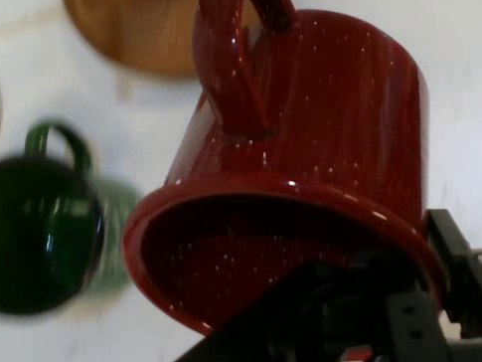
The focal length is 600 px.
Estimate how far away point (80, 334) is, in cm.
38.9
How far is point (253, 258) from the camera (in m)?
0.208
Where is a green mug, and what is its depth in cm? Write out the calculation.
Position in the image: (60, 215)
Endpoints: (66, 125), (66, 301)
Apparent size = 301 − 125 = 176 px
True size ≈ 10.6 cm
Distance = focal length × true size ÷ apparent size = 600 × 10.6 ÷ 176 = 36.1 cm
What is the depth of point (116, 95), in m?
0.409
